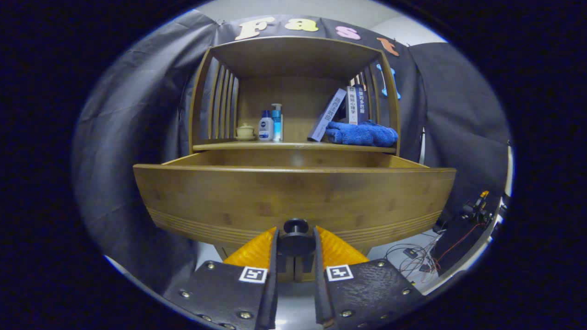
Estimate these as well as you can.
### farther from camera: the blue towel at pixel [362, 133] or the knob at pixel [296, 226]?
blue towel

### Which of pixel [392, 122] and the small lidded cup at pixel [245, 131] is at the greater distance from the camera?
small lidded cup at pixel [245, 131]

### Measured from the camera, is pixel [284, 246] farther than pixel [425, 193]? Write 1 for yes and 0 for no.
0

